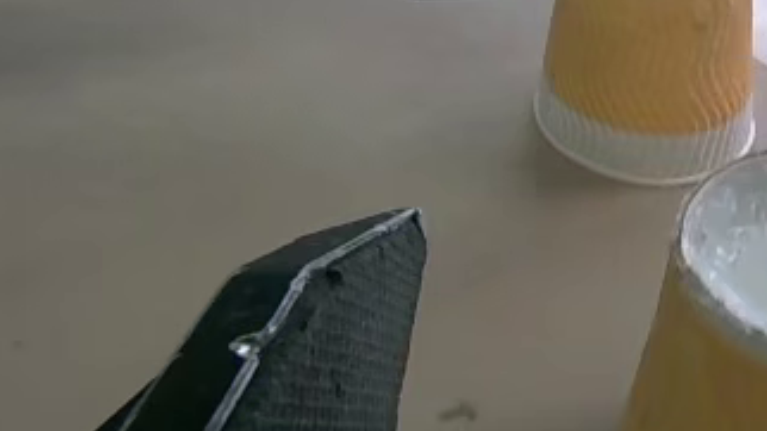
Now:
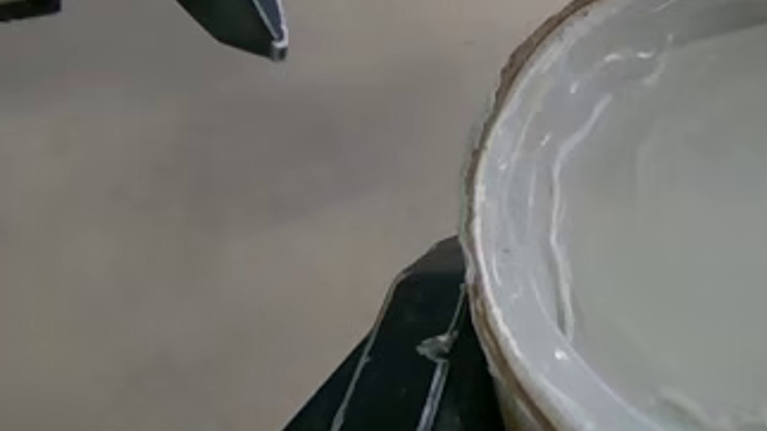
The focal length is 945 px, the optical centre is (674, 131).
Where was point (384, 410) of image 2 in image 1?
on the gripper
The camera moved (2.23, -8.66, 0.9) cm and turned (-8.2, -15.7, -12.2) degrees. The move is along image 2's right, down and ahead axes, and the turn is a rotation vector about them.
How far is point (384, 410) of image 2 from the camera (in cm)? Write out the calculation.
In image 1: it moves with the camera, so can't triangulate
Estimated depth ~ 6.4 cm
